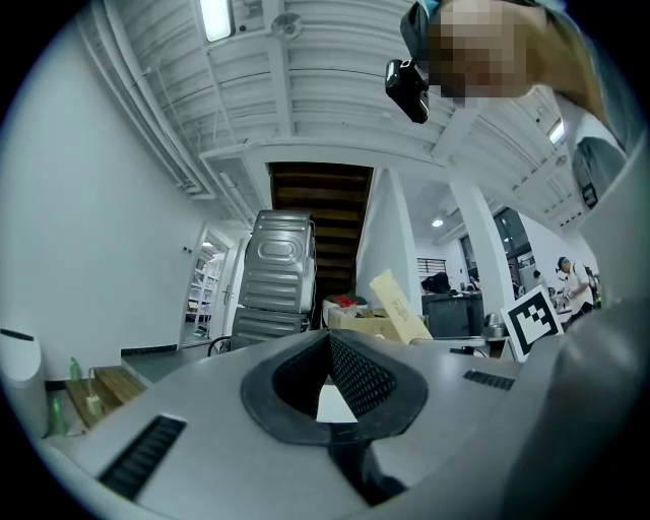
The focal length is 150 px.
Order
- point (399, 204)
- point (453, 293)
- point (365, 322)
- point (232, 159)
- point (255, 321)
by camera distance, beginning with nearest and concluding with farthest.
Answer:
point (365, 322) → point (255, 321) → point (453, 293) → point (399, 204) → point (232, 159)

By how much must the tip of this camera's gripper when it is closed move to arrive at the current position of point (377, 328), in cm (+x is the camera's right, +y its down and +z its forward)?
(26.7, 35.8, 66.2)

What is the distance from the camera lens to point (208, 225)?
237.5 centimetres

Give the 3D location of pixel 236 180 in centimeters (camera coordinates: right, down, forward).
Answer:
(-129.0, -104.8, 184.8)

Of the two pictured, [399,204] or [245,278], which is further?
[399,204]

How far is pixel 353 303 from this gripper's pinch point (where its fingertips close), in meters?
1.043

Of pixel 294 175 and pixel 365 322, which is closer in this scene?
pixel 365 322

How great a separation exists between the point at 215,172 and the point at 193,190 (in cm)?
58.5

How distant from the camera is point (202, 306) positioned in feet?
13.101

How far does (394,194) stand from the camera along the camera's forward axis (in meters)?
1.450

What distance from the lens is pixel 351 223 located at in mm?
2275

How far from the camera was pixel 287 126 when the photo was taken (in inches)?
47.00

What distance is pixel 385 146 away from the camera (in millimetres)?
1336

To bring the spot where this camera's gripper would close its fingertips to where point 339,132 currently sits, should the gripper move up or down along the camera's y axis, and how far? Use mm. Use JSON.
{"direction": "up", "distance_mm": 1413}

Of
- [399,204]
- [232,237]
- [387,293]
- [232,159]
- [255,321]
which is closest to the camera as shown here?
[387,293]

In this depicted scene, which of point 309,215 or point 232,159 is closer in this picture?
point 309,215

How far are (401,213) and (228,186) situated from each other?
2.236m

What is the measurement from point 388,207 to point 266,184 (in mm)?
1589

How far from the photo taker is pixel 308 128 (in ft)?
4.617

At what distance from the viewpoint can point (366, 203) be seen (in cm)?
197.8

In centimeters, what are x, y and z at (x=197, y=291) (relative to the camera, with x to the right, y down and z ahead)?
(-436.7, 127.3, 414.9)

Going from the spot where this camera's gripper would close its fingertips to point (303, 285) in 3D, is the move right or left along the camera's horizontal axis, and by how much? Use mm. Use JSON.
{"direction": "left", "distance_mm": 190}

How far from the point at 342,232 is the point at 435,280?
1.432 meters

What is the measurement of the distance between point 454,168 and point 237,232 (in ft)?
13.044

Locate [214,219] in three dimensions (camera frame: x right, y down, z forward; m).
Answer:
(-2.181, -0.667, 2.531)

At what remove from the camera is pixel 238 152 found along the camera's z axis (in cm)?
139.5

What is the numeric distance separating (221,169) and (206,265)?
3895mm
